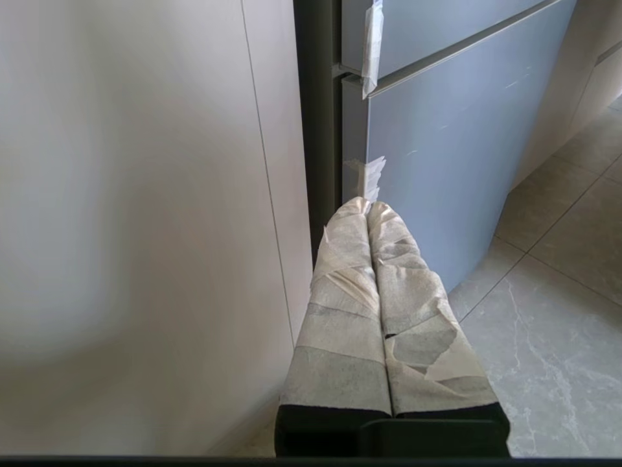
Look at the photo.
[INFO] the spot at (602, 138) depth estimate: 70.0 in.
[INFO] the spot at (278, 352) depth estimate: 33.7 in.
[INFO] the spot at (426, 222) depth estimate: 32.4 in.
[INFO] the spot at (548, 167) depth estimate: 65.3 in.
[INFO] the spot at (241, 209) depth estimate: 22.5 in.
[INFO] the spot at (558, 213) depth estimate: 58.0 in.
